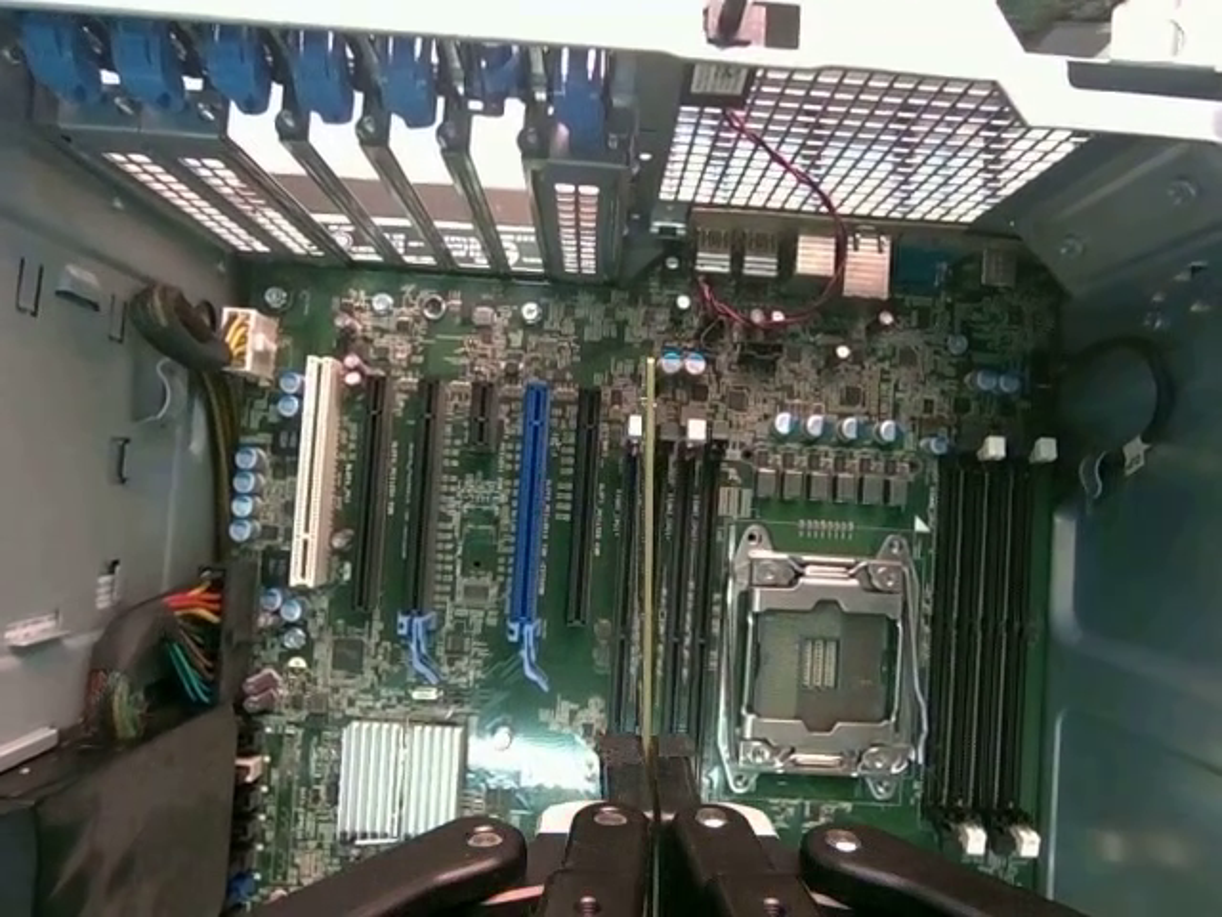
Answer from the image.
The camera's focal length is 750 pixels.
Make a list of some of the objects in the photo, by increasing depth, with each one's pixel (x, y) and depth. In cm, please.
blue plastic clip: [235, 60]; 17.4 cm
blue plastic clip: [58, 54]; 17.5 cm
blue plastic clip: [319, 65]; 17.5 cm
blue plastic clip: [147, 63]; 17.6 cm
blue plastic clip: [409, 90]; 17.9 cm
blue plastic clip: [579, 106]; 17.9 cm
red cable: [736, 121]; 18.9 cm
multicolored wire bundle: [193, 633]; 26.1 cm
white PCI slot: [317, 459]; 28.1 cm
black PCIe slot: [375, 451]; 28.8 cm
black PCIe slot: [422, 491]; 28.8 cm
black RAM slot: [482, 426]; 28.9 cm
blue PCIe slot: [529, 509]; 29.0 cm
black PCIe slot: [621, 703]; 29.3 cm
black PCIe slot: [589, 421]; 29.3 cm
black PCIe slot: [678, 562]; 29.6 cm
black PCIe slot: [709, 488]; 29.6 cm
black RAM slot: [949, 547]; 29.6 cm
green motherboard: [547, 497]; 29.7 cm
black RAM slot: [999, 511]; 29.7 cm

